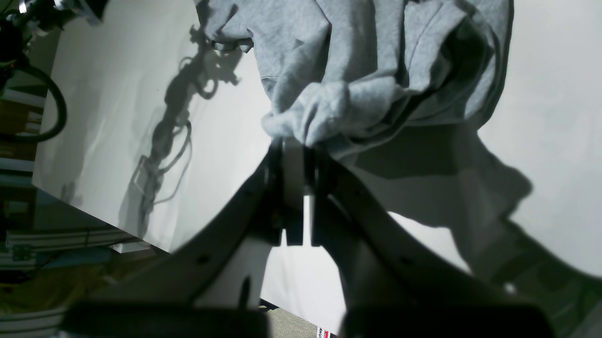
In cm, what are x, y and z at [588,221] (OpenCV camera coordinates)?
(22.9, 4.1, 20.1)

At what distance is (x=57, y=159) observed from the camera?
0.809 meters

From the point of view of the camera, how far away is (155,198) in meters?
0.506

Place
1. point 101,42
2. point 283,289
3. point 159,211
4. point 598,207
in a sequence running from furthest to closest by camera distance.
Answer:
point 101,42 > point 159,211 > point 283,289 > point 598,207

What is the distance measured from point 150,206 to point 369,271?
54.9cm

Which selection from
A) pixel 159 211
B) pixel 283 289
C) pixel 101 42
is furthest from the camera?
pixel 101 42

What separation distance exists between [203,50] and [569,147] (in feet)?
1.720

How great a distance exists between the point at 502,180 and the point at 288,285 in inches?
10.42

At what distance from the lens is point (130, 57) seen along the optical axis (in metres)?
0.622

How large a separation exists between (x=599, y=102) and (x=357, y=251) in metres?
0.275

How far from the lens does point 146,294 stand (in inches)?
1.90

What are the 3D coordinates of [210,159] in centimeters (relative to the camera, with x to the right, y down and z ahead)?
(-15.3, -1.7, 43.5)

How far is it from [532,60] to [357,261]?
0.917 ft

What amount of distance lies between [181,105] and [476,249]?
509 mm

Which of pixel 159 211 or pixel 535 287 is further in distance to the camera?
pixel 159 211

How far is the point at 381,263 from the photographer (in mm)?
59

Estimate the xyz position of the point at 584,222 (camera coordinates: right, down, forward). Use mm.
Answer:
(227, 43, 202)

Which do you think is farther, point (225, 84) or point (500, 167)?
point (225, 84)

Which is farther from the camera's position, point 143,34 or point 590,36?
point 143,34

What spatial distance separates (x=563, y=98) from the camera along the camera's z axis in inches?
8.53

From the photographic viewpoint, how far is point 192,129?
1.540 feet

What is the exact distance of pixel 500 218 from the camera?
23.0 cm

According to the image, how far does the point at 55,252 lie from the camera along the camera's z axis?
847 mm
